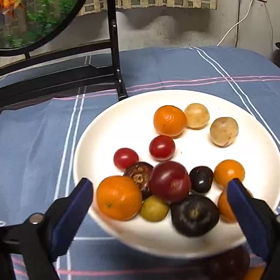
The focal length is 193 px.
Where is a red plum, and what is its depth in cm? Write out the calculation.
Pixel: (170, 181)
Endpoints: (151, 172), (189, 190)
Size in the image = sqrt((189 - 151)**2 + (190 - 172)**2) = 42 px
Actual size ~ 3.7 cm
Depth = focal length * actual size / size in the image = 193 * 3.7 / 42 = 17.0 cm
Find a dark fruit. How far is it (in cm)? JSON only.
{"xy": [194, 214], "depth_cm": 16.2}
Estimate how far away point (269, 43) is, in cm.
102.0
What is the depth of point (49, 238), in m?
0.063
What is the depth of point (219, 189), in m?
0.207
